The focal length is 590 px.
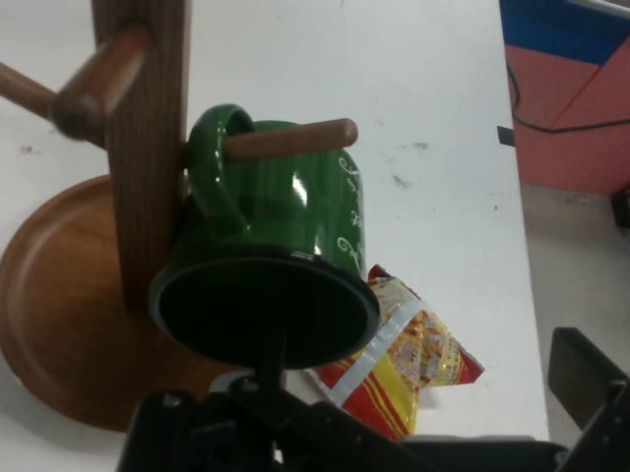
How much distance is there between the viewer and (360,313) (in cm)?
23.6

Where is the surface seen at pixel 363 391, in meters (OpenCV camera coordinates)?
(0.024, 0.077, 0.294)

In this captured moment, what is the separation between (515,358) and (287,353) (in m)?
0.172

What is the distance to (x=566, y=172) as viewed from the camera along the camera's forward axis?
1220 mm

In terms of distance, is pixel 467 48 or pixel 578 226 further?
pixel 578 226

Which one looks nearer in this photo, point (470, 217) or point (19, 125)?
point (19, 125)

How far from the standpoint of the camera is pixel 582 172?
3.994ft

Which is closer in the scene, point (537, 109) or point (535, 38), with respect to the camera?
point (535, 38)

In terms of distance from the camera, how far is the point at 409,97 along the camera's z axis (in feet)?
1.524

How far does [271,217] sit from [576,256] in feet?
3.674

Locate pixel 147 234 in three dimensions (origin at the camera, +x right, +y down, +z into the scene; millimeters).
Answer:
(-68, 0, 241)

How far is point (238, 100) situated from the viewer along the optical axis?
0.423m

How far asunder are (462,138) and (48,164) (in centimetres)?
29.0

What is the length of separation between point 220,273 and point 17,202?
156mm

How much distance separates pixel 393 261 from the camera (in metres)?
0.386

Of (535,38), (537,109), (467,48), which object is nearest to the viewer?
(467,48)

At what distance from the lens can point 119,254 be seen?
0.258m

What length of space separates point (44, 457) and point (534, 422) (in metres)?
0.265

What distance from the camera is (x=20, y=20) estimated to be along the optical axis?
41.1 cm

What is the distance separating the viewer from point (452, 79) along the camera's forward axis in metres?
0.487

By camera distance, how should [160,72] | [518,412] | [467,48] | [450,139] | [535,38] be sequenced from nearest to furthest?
[160,72] < [518,412] < [450,139] < [467,48] < [535,38]

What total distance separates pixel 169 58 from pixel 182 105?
0.024m

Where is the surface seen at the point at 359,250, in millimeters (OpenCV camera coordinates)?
(18, 6, 240)
